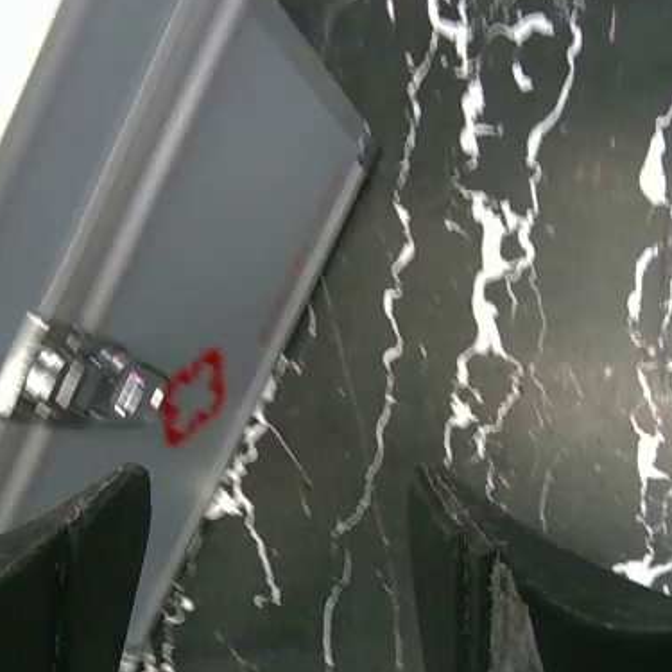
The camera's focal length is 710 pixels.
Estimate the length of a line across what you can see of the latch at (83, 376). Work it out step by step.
Actual span: about 2.8 cm
Edge pixels: (67, 426), (96, 337)
Apparent span = sqrt((96 - 67)^2 + (426 - 337)^2) = 94 px
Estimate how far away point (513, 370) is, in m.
0.258
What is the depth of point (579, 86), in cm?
26.1
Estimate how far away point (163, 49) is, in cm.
17.8
